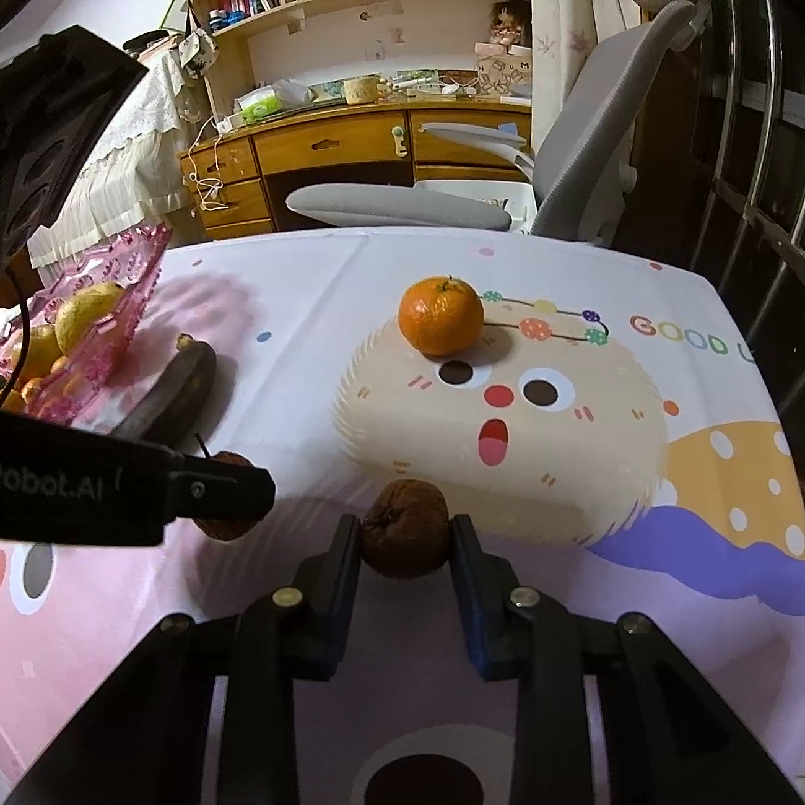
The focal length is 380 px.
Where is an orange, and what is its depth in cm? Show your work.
Position in the image: (441, 314)
Edges: (400, 329), (481, 303)
Apparent size = √((481 − 400)² + (329 − 303)²) = 85 px
Real size ≈ 4.4 cm
Distance from the camera = focal length × real size ÷ apparent size = 380 × 4.4 ÷ 85 = 19.7 cm
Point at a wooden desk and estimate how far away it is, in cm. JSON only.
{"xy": [340, 148], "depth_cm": 84.2}
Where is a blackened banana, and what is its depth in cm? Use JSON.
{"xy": [174, 389], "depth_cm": 17.7}
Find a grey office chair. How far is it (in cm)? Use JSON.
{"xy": [402, 205], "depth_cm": 32.1}
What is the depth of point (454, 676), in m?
0.11
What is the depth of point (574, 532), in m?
0.14
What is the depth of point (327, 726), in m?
0.10
